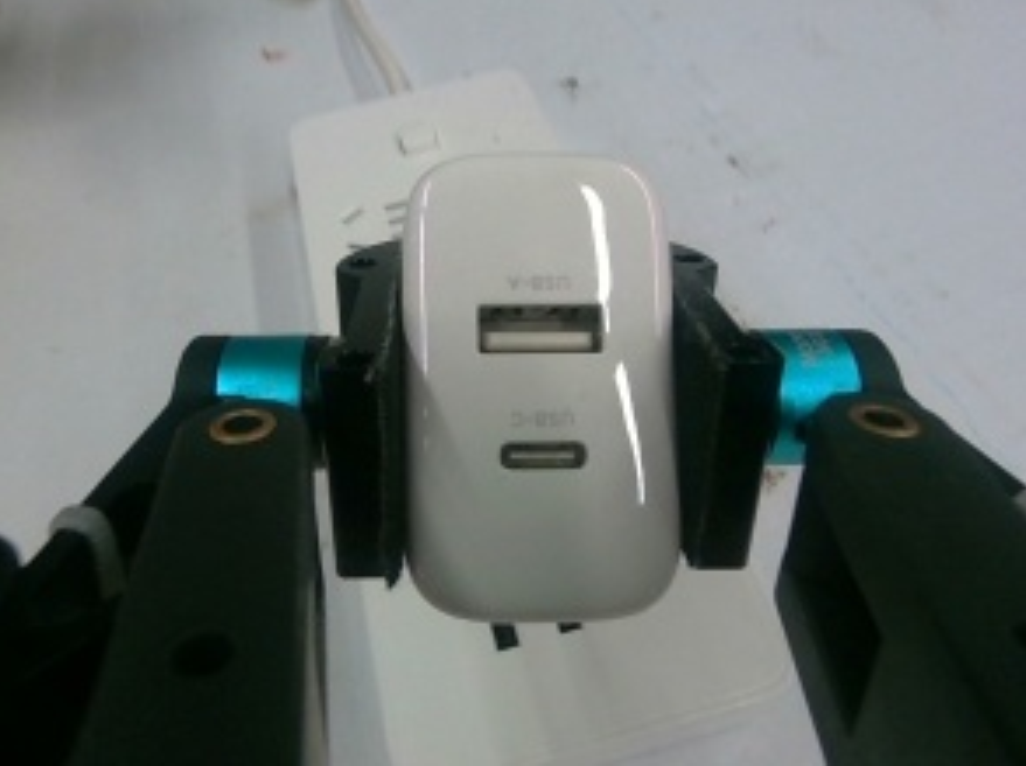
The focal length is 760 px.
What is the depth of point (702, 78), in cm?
30.3
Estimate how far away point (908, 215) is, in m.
0.25
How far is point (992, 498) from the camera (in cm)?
6.5
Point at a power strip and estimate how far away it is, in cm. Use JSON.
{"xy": [635, 683], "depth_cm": 15.6}
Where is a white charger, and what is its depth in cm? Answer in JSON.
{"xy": [544, 512], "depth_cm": 9.4}
